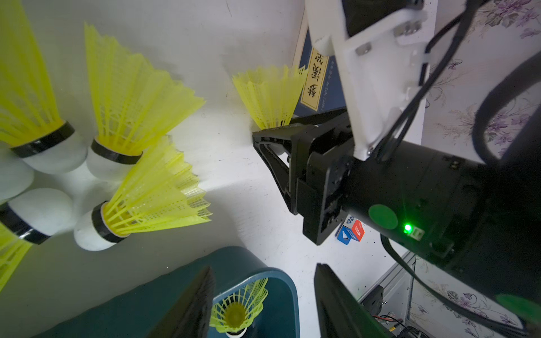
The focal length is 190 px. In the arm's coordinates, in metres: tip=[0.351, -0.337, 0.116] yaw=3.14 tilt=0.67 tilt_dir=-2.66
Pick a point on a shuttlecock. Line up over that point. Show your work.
Shuttlecock: at (141, 103)
Spot straight below the gripper: (205, 208)
Gap right in the picture ≈ -0.043 m
Gap up in the picture ≈ 0.080 m
Picture right, in the arm's axes = (cos(yaw), sin(yaw)) = (cos(3.14), sin(3.14)) = (-1.000, 0.002)
Picture up, in the arm's axes = (-sin(yaw), cos(yaw)) = (-0.002, -1.000)
Move = gap right × picture right + gap up × picture up = -0.043 × (-1.000, 0.002) + 0.080 × (-0.002, -1.000) = (0.043, -0.080) m
Target = tip + move = (0.351, -0.337) + (0.043, -0.080) = (0.394, -0.417) m
Length of the move = √(0.043² + (-0.080)²) = 0.091 m
Already lined up (within 0.02 m)? 0.091 ≥ 0.02, so no
